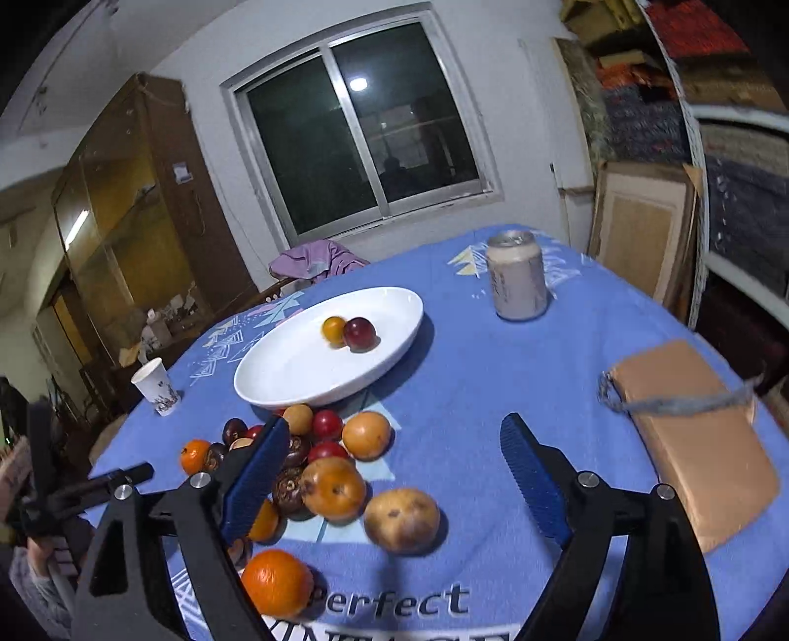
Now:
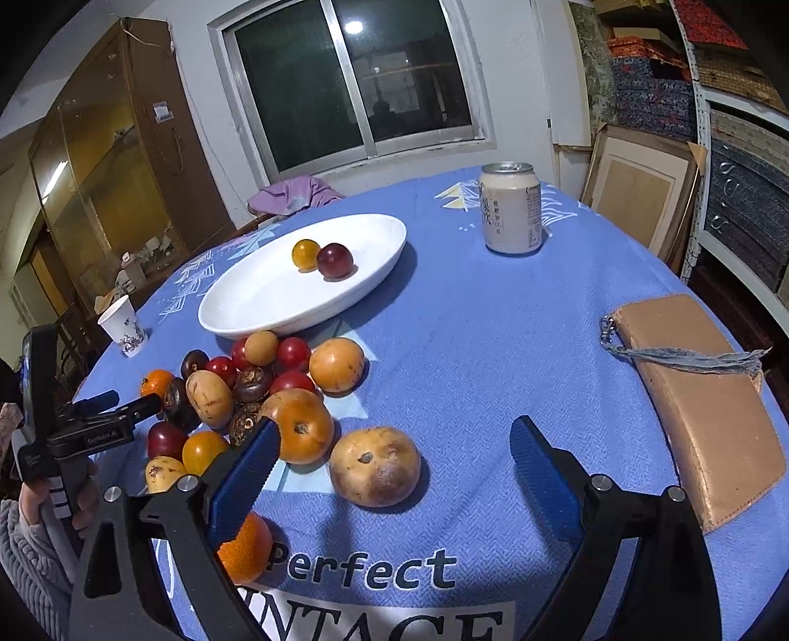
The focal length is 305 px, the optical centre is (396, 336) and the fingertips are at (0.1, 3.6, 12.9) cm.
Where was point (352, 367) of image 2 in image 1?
[380, 436]
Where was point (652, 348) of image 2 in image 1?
[644, 399]
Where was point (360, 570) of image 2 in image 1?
[389, 603]
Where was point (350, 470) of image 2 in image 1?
[381, 523]
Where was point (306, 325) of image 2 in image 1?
[337, 398]
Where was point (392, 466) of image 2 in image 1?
[416, 519]
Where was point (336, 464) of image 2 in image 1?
[368, 519]
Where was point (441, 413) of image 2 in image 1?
[457, 474]
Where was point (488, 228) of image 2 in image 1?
[497, 297]
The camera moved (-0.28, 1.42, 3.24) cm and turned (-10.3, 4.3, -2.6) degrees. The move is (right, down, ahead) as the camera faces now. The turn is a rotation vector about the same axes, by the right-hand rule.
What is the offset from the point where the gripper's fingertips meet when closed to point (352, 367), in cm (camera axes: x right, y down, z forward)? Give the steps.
Same point in image 1: (380, 436)
Lens distortion: too large to triangulate
Depth by eye ≈ 19.8 cm
Right of the camera = (x - centre x) · depth / focal length = (352 - 396) · 19.8 / 305 = -2.9 cm
Down from the camera = (y - centre y) · depth / focal length = (367 - 336) · 19.8 / 305 = 2.0 cm
From the fingertips = (right, down, depth) - fingertips = (-2.9, 2.0, 19.8) - (0.1, 3.6, 12.9) = (-3.0, -1.6, 6.9) cm
Would the fingertips close on that exact spot? no
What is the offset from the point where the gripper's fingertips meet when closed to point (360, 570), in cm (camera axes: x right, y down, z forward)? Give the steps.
Same point in image 1: (389, 603)
Lens distortion: too large to triangulate
Depth by eye ≈ 11.2 cm
Right of the camera ≈ -1.7 cm
Down from the camera ≈ 11.0 cm
From the fingertips = (right, down, depth) - fingertips = (-1.7, 11.0, 11.2) - (0.1, 3.6, 12.9) = (-1.8, 7.4, -1.7) cm
Would the fingertips close on that exact spot? no
